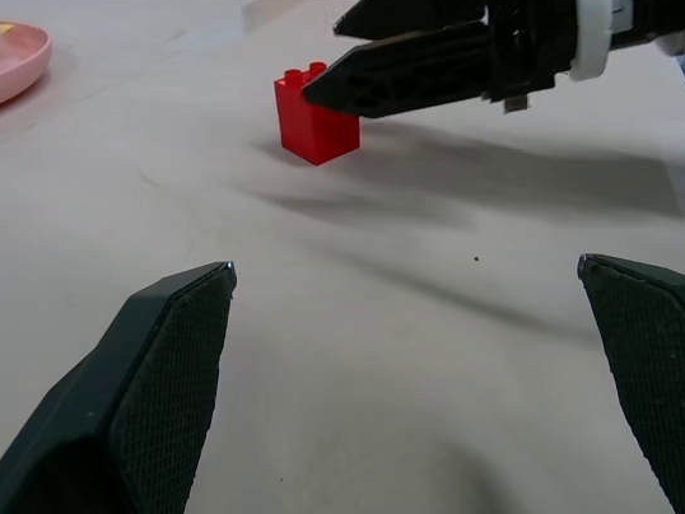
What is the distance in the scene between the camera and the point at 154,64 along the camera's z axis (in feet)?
1.272

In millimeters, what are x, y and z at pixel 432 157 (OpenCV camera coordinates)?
(46, -52, 257)

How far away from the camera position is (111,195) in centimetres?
23.9

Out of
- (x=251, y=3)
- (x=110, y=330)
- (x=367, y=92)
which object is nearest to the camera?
(x=110, y=330)

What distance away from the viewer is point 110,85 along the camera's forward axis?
354mm

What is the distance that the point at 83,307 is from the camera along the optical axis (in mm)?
181

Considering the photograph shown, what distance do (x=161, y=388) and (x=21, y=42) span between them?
403mm

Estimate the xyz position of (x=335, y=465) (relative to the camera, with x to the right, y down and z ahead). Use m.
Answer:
(-0.002, 0.054, 0.132)

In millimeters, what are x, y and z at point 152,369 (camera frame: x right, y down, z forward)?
(-25, 15, 66)

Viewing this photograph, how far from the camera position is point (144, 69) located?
1.248ft

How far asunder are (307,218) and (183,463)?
0.497 feet

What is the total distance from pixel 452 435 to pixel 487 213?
110mm

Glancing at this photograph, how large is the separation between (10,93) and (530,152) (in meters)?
0.321

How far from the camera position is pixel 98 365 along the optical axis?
0.213ft

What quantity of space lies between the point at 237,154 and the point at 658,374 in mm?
230

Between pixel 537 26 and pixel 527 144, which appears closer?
pixel 537 26

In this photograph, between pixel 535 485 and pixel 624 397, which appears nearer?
pixel 624 397

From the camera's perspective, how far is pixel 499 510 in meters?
0.120

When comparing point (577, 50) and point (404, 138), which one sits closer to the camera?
point (577, 50)

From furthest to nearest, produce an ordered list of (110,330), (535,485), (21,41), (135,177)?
(21,41)
(135,177)
(535,485)
(110,330)

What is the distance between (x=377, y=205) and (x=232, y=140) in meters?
0.103

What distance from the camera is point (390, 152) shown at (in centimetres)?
26.3

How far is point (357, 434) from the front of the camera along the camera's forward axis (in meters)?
0.138
